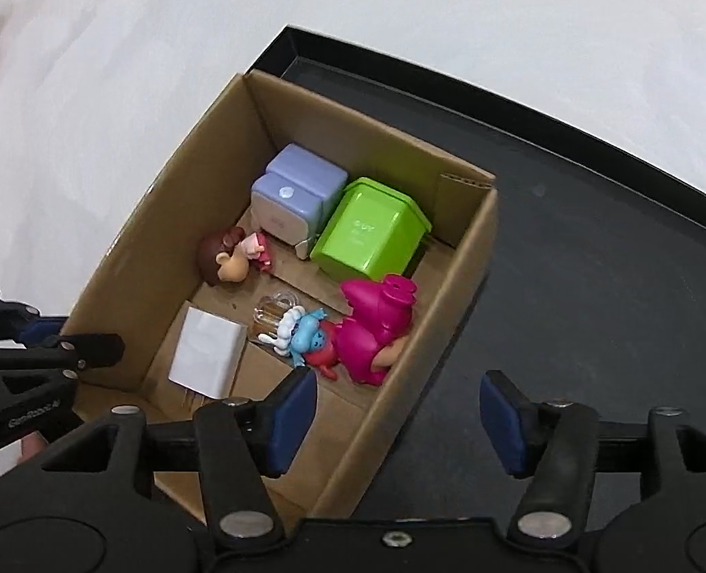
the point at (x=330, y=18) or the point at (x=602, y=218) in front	the point at (x=602, y=218)
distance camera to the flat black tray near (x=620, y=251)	31.2 centimetres
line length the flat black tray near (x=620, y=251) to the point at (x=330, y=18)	31.4 centimetres
